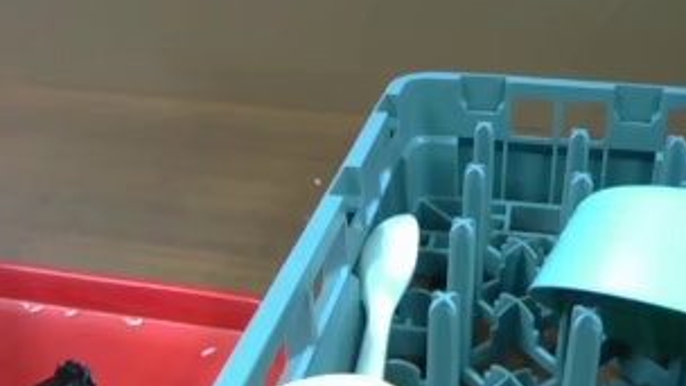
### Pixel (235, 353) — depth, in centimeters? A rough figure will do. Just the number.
24

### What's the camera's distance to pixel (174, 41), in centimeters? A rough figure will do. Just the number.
69

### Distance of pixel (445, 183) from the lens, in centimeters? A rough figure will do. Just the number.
46

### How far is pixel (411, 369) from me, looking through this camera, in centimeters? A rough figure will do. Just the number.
34

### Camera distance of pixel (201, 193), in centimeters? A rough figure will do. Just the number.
55

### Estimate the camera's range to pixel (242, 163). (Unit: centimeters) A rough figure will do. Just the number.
58

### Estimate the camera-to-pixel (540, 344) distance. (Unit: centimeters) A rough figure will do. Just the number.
35

